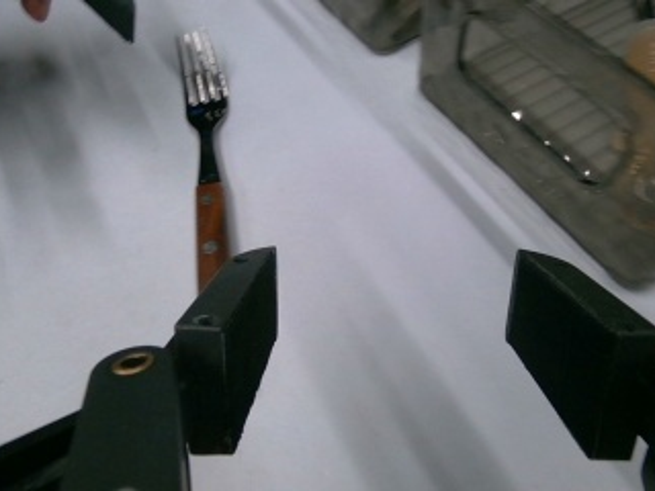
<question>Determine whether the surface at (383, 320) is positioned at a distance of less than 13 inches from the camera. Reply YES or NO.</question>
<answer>YES</answer>
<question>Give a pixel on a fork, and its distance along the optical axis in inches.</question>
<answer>(209, 152), 9.1 inches</answer>
